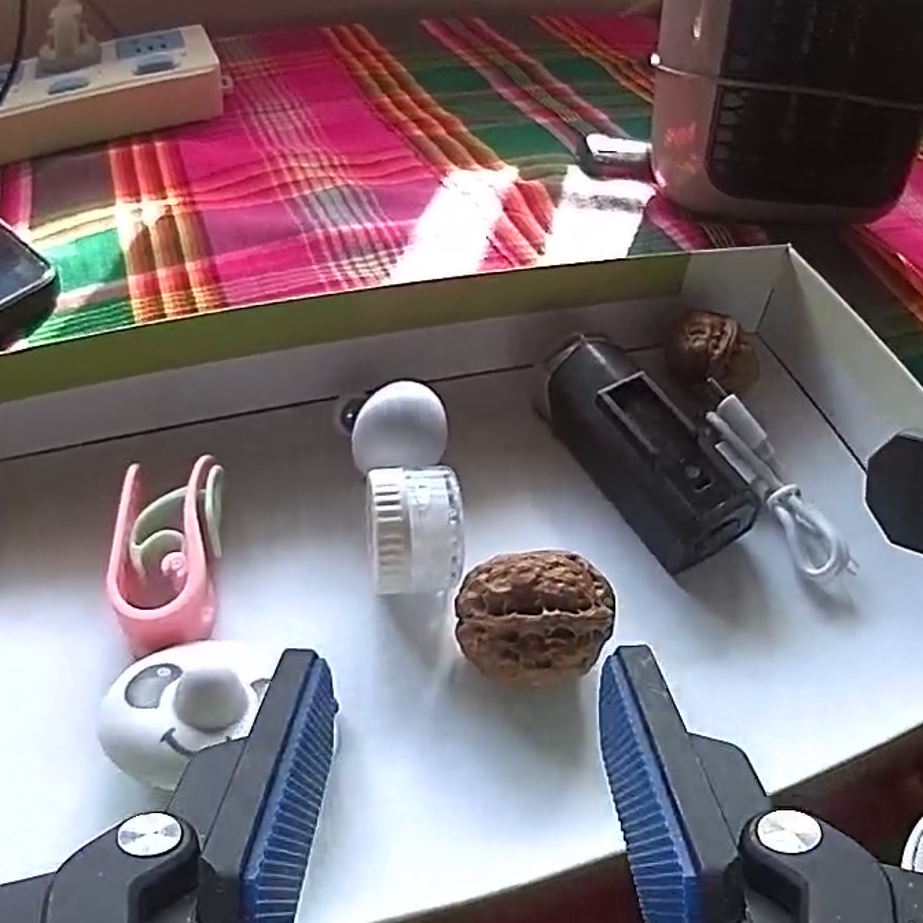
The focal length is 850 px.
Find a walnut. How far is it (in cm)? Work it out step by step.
Location: (533, 613)
Edges: (455, 618), (616, 618)
Span in pixels = 616 - 455 = 161 px
Physical span ≈ 3.2 cm
Depth = focal length · physical span / span in pixels = 850 · 3.2 / 161 = 16.9 cm
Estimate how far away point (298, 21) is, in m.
0.462
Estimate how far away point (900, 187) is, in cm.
30.4
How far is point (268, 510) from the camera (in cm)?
20.1
